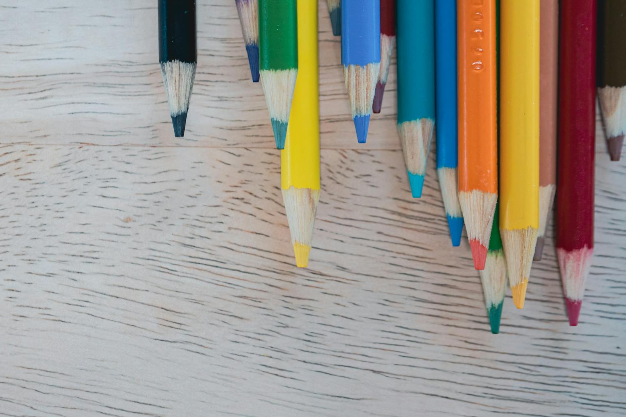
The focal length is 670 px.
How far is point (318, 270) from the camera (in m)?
0.134
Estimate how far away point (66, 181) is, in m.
0.136
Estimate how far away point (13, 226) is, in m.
0.136
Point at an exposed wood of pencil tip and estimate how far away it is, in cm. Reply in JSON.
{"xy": [519, 259], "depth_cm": 12.4}
